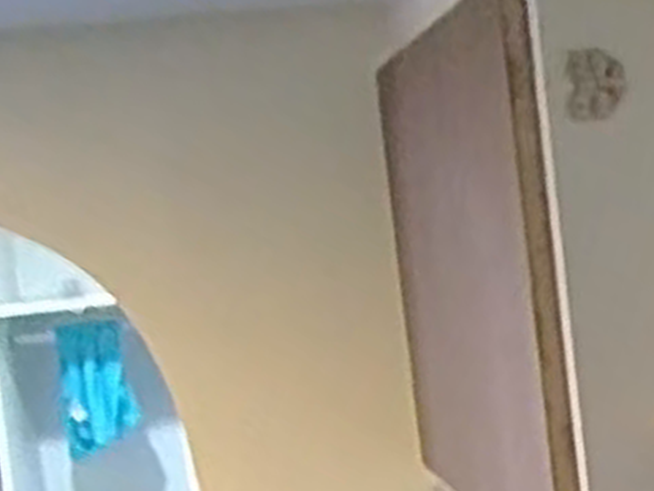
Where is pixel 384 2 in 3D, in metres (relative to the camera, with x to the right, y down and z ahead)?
(0.066, -0.278, 1.475)

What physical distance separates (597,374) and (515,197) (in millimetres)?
148

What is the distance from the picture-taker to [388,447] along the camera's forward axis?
5.254 feet

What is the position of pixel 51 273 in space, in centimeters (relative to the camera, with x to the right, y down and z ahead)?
(-57.4, 6.0, 278.1)

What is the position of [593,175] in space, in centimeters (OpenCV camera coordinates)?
(19.6, -5.3, 92.9)

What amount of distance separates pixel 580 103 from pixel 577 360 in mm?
191

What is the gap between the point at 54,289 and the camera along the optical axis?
109.27 inches

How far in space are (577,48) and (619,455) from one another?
0.31 metres

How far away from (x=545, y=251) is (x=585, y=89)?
0.404 feet

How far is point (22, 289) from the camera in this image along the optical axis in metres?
2.80

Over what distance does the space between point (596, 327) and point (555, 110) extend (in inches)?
6.50

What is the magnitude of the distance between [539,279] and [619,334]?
2.93 inches

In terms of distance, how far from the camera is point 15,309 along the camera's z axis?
2818 millimetres

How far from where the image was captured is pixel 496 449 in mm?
1127

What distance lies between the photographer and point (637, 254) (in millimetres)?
950

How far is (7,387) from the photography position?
9.411ft

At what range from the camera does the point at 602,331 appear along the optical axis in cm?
94.1

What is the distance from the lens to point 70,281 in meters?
2.85
